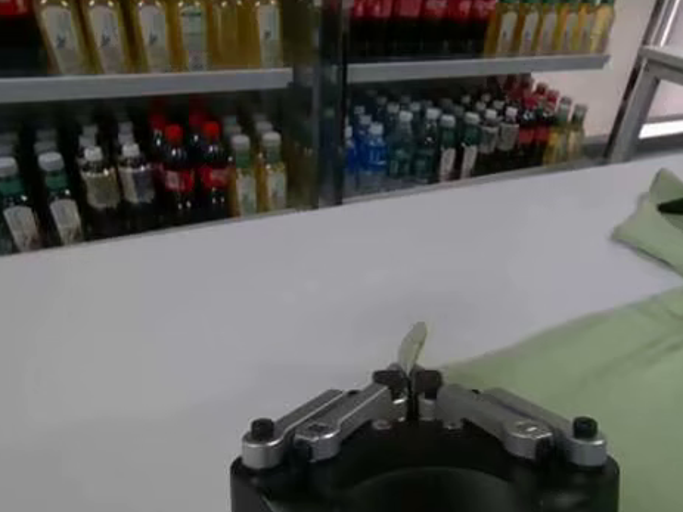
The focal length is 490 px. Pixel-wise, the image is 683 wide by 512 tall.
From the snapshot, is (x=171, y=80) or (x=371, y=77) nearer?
(x=171, y=80)

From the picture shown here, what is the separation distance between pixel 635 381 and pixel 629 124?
51.05 inches

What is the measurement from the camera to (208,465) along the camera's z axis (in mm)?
223

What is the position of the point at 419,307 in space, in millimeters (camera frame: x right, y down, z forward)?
(52, 34, 319)

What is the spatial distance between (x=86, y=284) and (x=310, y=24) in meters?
0.78

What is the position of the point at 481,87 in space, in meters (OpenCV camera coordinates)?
(0.436, -0.520, 1.479)

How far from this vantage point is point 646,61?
4.104 feet

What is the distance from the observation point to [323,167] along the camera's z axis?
1085mm

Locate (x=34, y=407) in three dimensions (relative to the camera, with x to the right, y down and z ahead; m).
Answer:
(-0.148, 0.074, 0.245)

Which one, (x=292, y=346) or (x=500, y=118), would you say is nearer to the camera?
(x=292, y=346)

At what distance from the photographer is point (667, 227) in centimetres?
42.3

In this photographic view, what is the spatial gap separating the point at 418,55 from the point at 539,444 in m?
1.15

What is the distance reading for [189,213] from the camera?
111.0 cm

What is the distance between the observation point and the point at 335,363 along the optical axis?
0.28 metres

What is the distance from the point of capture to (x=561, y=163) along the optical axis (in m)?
1.50

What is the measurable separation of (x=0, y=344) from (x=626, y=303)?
15.50 inches

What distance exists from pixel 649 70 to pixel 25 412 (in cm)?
150.2

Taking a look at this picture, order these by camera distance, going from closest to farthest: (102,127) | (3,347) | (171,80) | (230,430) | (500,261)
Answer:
(230,430), (3,347), (500,261), (171,80), (102,127)

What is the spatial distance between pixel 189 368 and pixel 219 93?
3.465ft

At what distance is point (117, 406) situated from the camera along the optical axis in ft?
0.81

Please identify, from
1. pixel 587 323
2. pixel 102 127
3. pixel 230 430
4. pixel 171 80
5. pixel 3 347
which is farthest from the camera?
pixel 102 127

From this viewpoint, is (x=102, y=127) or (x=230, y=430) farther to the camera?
(x=102, y=127)

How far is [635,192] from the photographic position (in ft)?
1.58
